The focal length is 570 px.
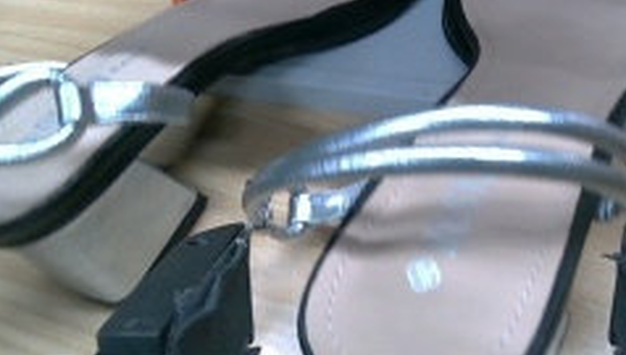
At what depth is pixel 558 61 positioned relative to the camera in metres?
0.17

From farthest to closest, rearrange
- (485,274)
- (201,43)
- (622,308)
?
1. (201,43)
2. (485,274)
3. (622,308)

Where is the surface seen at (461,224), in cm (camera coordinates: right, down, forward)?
(3.2, 1.0, 12.1)

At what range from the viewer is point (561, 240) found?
113 millimetres

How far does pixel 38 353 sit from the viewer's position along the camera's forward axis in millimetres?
201

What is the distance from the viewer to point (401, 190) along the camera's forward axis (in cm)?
13.3

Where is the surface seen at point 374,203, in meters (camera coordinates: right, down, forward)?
(0.015, 0.006, 0.133)

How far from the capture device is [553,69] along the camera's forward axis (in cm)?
17.2

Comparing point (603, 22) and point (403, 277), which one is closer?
point (403, 277)

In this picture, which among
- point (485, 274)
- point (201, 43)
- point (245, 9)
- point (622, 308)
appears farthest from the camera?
point (245, 9)

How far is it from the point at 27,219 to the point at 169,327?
0.11m

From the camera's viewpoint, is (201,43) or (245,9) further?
(245,9)

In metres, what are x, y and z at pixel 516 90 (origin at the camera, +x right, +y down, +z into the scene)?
(0.061, -0.026, 0.168)

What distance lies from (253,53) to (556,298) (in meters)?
0.15

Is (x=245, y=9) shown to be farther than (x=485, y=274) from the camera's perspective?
Yes

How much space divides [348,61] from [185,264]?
0.16m

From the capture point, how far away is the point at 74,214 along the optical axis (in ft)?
0.57

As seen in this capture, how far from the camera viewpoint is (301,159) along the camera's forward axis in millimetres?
118

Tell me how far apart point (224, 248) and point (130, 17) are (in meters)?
0.26

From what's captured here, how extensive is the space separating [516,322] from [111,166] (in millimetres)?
124

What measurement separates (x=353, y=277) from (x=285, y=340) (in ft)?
0.21

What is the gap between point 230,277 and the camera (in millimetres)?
86

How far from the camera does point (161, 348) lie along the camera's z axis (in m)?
0.07
